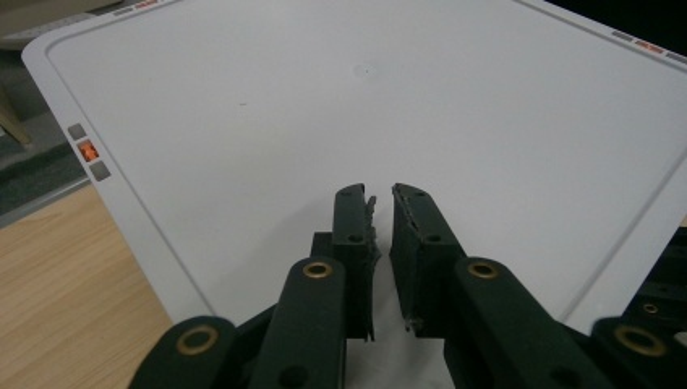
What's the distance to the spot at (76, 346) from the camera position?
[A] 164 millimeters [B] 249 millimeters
[B]
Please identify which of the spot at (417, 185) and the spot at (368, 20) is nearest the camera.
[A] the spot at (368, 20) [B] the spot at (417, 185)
[B]
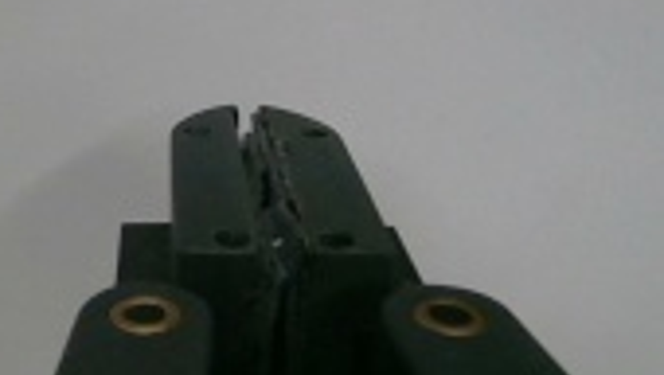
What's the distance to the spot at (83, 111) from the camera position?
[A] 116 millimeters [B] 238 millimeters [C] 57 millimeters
[A]
